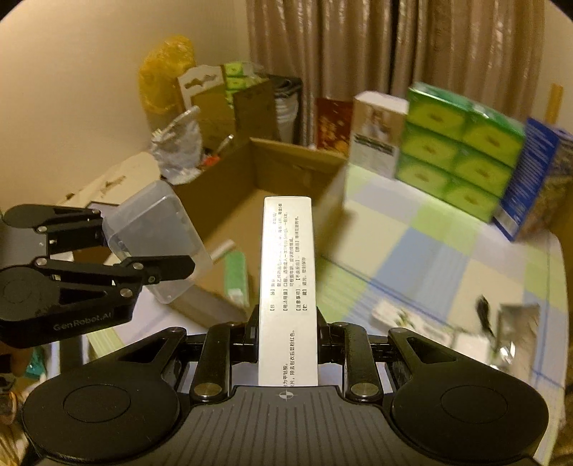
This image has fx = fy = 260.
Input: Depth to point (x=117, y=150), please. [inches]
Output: approx. 53.4 in
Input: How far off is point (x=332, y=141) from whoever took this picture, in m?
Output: approx. 0.658 m
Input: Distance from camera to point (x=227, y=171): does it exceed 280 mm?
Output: yes
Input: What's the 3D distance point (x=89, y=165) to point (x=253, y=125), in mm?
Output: approx. 1030 mm
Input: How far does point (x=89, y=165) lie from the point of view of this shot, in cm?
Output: approx. 124.7 cm
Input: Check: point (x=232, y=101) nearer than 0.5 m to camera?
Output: no
